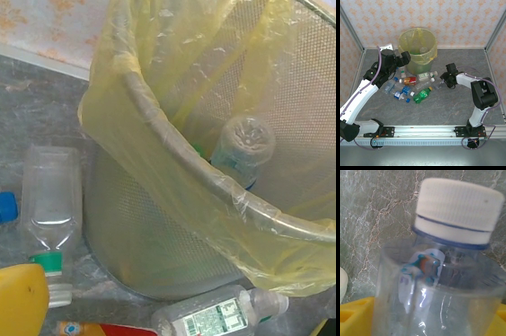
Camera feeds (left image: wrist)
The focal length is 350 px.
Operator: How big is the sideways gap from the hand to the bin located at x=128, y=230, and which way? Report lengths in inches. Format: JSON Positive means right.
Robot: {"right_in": -3.1}
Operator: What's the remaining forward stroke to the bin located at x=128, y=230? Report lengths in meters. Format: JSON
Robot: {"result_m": 0.181}
